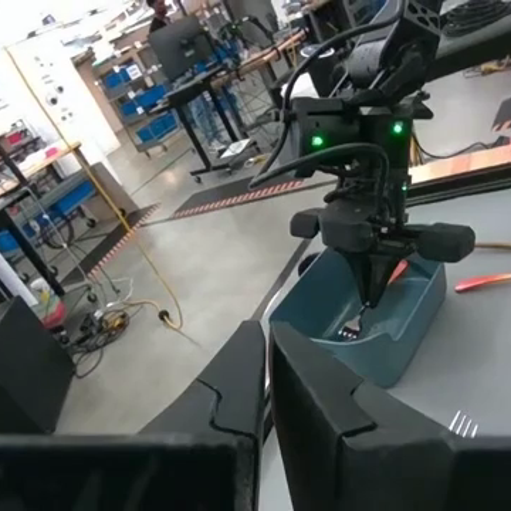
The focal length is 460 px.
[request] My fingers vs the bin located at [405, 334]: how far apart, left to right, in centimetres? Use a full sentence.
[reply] Measured left/right from the fingertips, the bin located at [405, 334] sits 16 centimetres right.
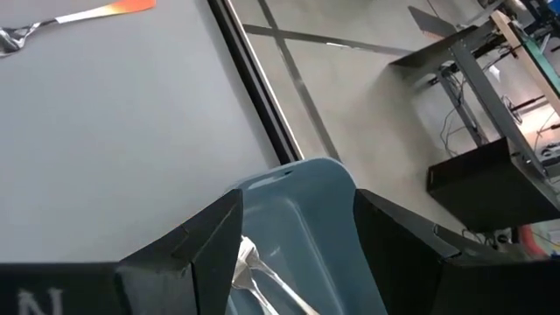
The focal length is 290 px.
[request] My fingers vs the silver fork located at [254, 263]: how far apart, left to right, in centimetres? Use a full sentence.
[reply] Measured left/right from the fingertips, the silver fork located at [254, 263] sits 3 centimetres left.
